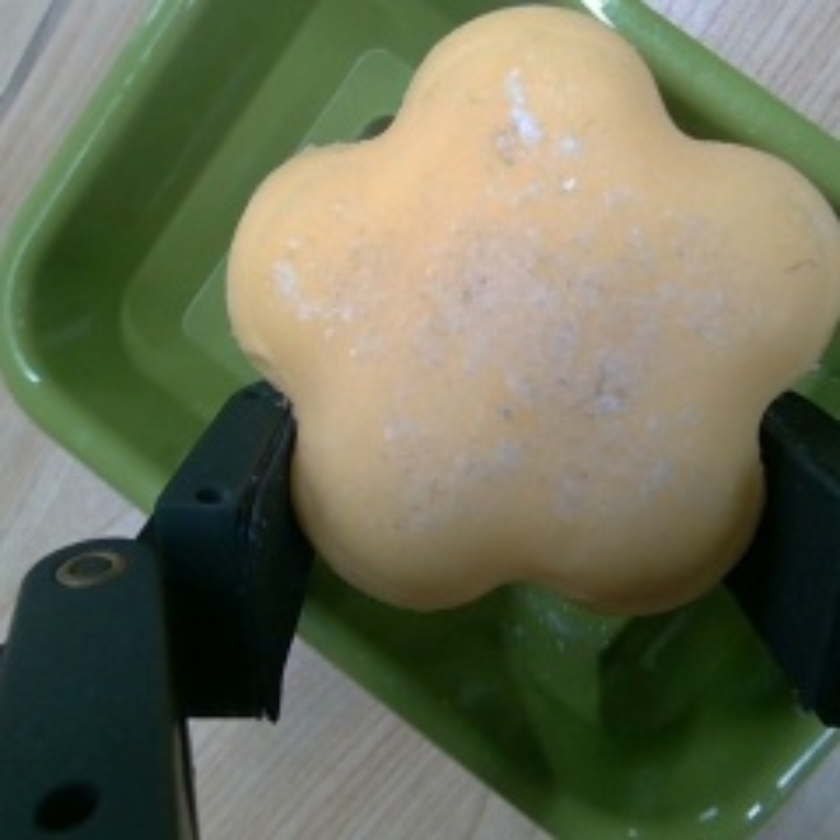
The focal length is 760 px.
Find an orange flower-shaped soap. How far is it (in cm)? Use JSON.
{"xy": [533, 299], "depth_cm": 7.3}
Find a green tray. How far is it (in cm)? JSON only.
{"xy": [96, 229], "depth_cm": 10.8}
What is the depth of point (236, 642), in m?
0.07
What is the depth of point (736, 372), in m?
0.08
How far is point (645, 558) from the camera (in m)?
0.08
